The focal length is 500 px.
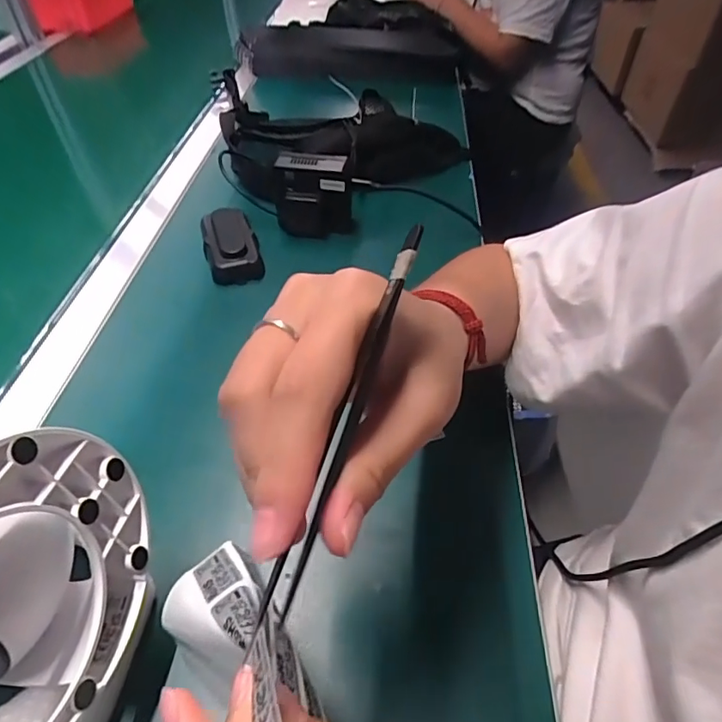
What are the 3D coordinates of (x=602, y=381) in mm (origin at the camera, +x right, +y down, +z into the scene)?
(134, 11, 277)

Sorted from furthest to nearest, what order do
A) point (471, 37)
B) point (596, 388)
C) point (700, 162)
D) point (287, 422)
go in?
point (700, 162)
point (471, 37)
point (596, 388)
point (287, 422)

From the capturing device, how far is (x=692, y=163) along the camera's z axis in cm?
196.6

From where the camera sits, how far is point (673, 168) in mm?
2010

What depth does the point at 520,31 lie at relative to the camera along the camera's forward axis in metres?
1.064

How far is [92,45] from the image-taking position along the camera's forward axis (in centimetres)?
111.4

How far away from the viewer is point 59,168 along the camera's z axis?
1212 millimetres

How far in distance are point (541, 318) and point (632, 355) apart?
0.074 meters

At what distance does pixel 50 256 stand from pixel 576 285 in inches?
56.98

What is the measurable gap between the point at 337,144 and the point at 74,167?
943mm

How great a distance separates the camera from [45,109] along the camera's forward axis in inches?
43.15

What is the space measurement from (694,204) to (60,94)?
127.5 centimetres

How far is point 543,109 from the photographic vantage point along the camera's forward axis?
4.014ft

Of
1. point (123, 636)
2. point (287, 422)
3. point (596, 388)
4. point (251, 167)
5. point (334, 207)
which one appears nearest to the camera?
point (287, 422)

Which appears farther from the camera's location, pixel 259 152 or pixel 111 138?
pixel 111 138

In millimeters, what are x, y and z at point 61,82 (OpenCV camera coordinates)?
(-636, -590, 1066)

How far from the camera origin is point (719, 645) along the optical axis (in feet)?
0.714

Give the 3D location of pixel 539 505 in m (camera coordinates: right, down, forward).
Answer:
(0.361, 0.293, 1.016)

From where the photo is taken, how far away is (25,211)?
124.5 centimetres

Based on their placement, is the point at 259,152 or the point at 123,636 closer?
the point at 123,636

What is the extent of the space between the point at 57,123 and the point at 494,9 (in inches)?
40.62

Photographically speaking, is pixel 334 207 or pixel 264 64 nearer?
pixel 334 207

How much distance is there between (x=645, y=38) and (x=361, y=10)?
78.00 inches
